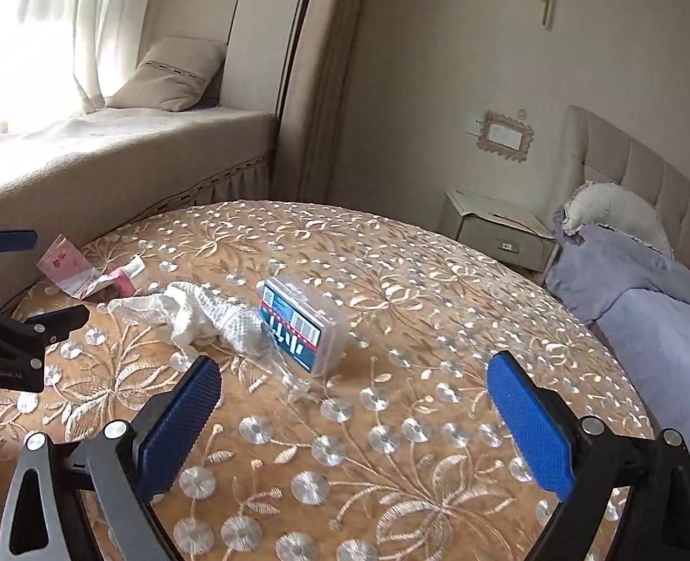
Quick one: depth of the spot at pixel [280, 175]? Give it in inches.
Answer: 42.4 inches.
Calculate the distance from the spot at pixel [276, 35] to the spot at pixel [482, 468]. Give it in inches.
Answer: 49.7 inches.
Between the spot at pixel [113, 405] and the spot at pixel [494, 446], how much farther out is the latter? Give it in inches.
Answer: 1.5 inches.
